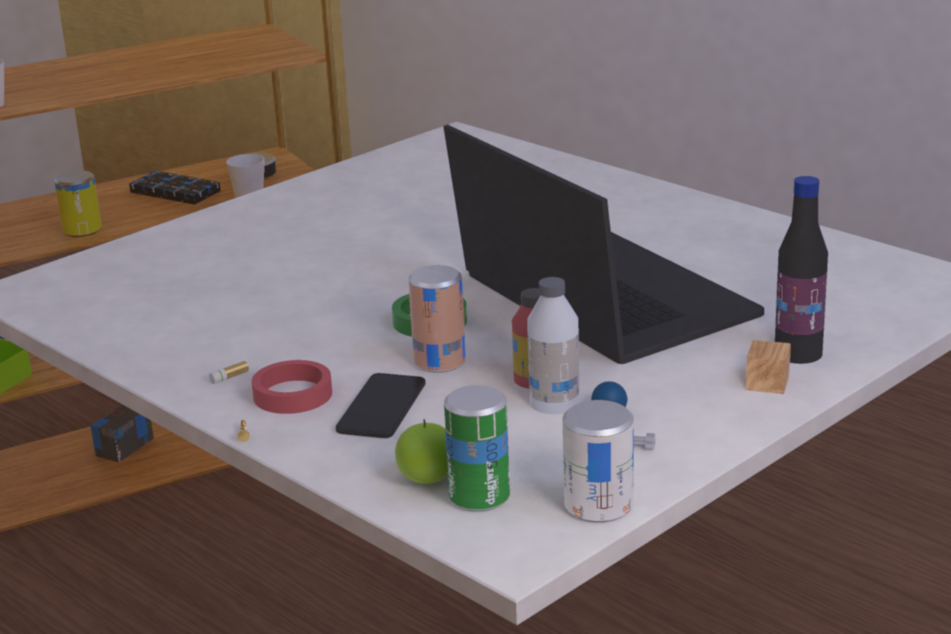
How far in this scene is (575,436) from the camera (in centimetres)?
166.3

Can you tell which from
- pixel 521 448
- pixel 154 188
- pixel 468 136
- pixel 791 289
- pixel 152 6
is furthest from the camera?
pixel 152 6

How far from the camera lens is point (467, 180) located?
218.8cm

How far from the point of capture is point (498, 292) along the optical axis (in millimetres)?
2234

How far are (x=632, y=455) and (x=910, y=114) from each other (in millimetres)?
2436

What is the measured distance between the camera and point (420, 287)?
197.9 centimetres

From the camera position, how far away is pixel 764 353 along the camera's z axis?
1.937 metres

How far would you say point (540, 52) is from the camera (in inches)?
160.85

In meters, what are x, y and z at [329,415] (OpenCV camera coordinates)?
(-0.174, 0.118, 1.939)

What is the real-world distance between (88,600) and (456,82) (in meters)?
1.796

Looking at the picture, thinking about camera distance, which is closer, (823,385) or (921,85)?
(823,385)

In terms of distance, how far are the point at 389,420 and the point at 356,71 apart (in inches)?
97.92

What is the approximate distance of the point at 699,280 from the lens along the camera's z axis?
2.221 meters

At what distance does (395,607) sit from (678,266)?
958mm

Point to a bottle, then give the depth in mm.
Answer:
[553,350], 1882 mm

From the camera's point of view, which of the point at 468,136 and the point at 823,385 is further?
the point at 468,136

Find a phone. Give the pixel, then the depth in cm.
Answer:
(380, 405), 193.8 cm

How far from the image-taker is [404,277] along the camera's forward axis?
230.2cm

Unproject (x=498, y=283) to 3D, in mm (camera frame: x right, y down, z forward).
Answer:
(32, -46, 2223)
